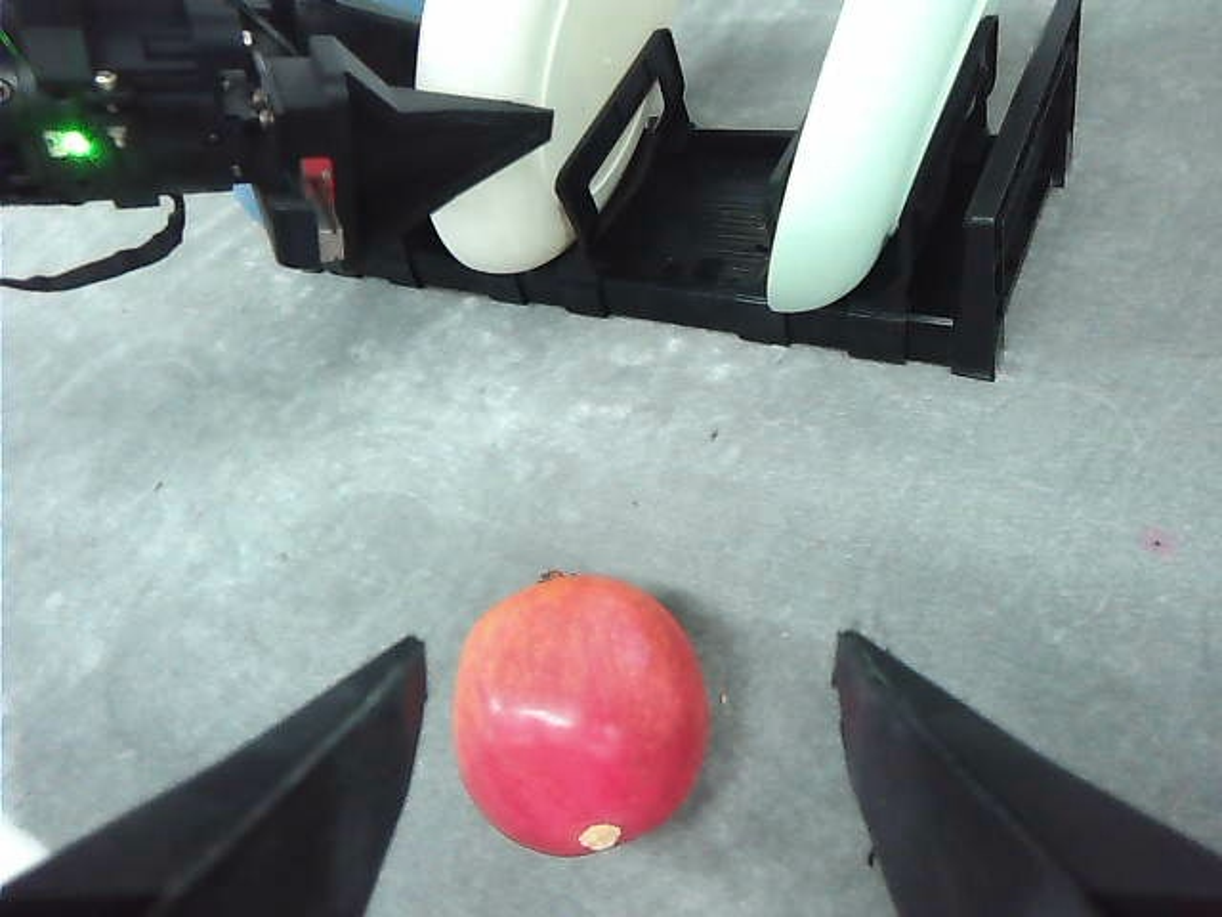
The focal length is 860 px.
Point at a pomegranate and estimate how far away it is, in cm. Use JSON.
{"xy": [583, 711], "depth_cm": 22.8}
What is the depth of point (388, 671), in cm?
11.1
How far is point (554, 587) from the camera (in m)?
0.26
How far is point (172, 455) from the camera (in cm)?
46.1
